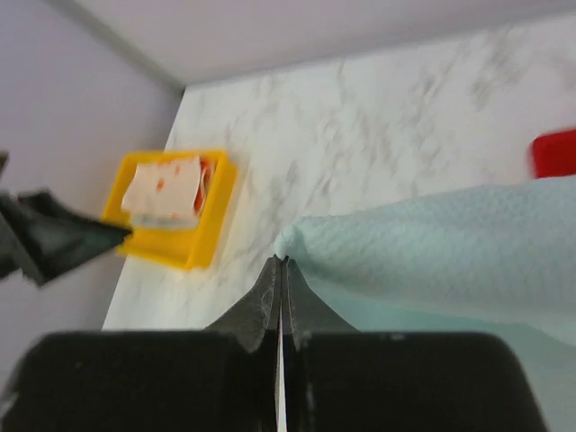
(1) Which object has the greater depth, the point at <234, 154> or the point at <157, 76>?
Solution: The farther one is the point at <157, 76>.
(2) If you measured straight from the point at <353, 254> to the point at <234, 154> with a ruler, what would you get? Report lengths in cm.
Solution: The distance is about 61.6 centimeters.
(3) Kindly provide the distance between the point at <60, 67> and the point at <157, 76>. Report lengths in cm.
Solution: Straight line: 23.4 centimeters.
